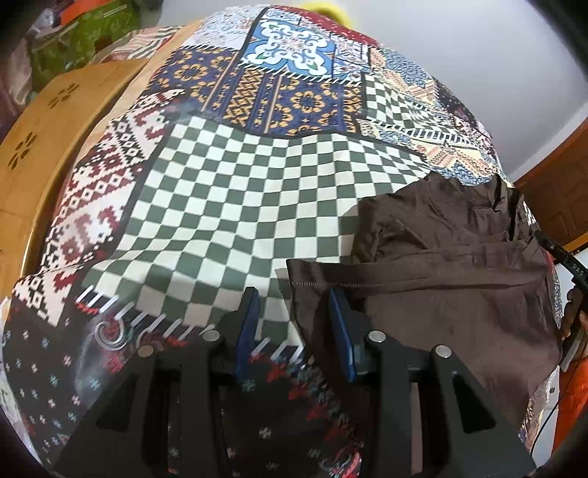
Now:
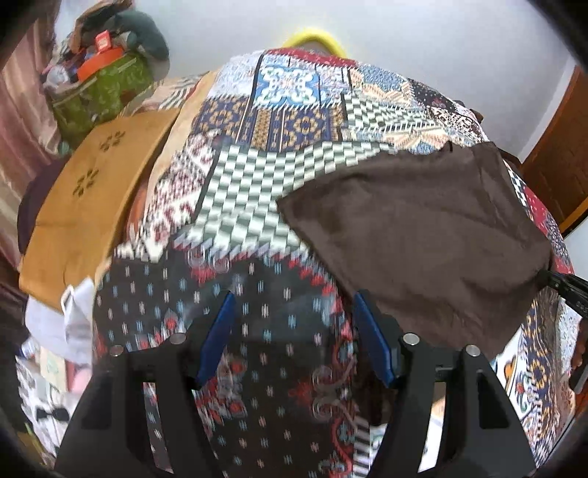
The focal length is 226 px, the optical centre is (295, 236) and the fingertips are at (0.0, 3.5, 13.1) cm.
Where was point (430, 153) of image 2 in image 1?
[476, 186]
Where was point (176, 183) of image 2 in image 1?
[101, 171]
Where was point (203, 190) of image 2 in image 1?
[137, 185]
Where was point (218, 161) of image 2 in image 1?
[169, 137]
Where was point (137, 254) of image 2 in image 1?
[34, 299]
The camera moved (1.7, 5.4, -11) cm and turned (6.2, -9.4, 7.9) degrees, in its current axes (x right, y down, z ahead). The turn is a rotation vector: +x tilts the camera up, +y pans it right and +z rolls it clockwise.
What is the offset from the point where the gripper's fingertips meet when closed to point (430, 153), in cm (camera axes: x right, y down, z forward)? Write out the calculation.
Match in image 1: (476, 186)
Lens distortion: too large to triangulate
Depth by eye: about 25.7 cm
Right of the camera: about 18.6 cm
Down from the camera: about -11.5 cm
Offset = (right, down, depth) - fingertips = (18.6, -11.5, 25.7) - (0.0, 3.5, 13.1) = (18.6, -15.0, 12.6) cm
Would the fingertips close on that exact spot? no
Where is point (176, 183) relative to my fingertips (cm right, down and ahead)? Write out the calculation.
Match in image 1: (101, 171)
Lens distortion: significant, but it mostly cancels in the depth
With the camera's turn undone = (101, 171) rotated by (-6.2, 9.4, -7.9) degrees = (156, 224)
Parallax in y = 224 - 183 = 41 px
Pixels from centre = 224 - 236 = -12 px
Depth = (focal length * move down - pixels from centre * move ahead) / parallax = (226 * 5.4 - (-12) * (-11)) / 41 = (1220.4 - 132) / 41 = 1088.4 / 41 = 26.5 cm
Right of the camera: about -15.8 cm
Down from the camera: about -7.1 cm
Offset = (right, down, depth) - fingertips = (-15.8, -7.1, 26.5) - (0.0, 3.5, 13.1) = (-15.8, -10.6, 13.4) cm
Would the fingertips close on that exact spot? no
